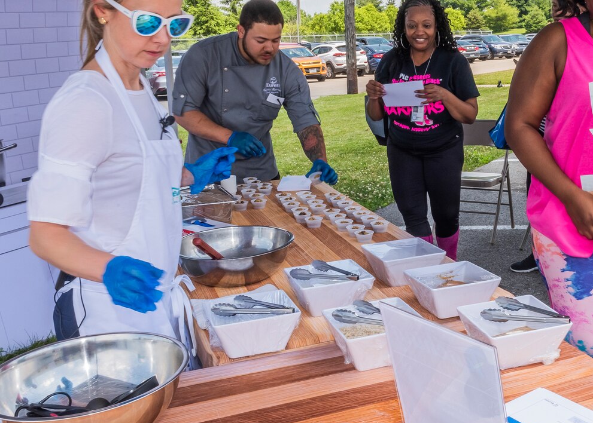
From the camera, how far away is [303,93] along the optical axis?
405cm

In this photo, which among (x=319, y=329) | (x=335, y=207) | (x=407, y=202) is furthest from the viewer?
(x=407, y=202)

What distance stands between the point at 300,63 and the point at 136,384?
22208 millimetres

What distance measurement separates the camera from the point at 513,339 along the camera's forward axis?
61.1 inches

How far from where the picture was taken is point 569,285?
2010 mm

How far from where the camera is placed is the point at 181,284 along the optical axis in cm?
240

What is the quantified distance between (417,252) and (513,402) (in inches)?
37.6

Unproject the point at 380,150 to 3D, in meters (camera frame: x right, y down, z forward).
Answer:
(1.47, -1.06, 11.97)

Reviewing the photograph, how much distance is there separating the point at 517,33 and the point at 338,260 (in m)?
39.6

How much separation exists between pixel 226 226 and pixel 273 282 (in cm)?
49

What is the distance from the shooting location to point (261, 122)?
13.3 feet

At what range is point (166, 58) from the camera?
4955 mm

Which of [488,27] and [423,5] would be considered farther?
[488,27]

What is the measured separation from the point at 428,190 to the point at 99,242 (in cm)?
257

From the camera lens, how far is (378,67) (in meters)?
4.11

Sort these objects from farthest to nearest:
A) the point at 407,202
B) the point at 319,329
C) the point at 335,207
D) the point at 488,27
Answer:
the point at 488,27, the point at 407,202, the point at 335,207, the point at 319,329

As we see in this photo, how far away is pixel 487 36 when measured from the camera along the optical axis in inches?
1253

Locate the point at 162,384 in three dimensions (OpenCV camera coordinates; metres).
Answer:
(-0.27, 0.34, 1.38)

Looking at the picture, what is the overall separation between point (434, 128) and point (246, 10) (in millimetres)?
1209

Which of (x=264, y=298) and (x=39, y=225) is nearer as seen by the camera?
(x=39, y=225)

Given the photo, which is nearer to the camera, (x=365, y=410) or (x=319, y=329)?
(x=365, y=410)

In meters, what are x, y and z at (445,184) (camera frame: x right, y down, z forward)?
(0.87, -0.15, 3.94)

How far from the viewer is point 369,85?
395 centimetres
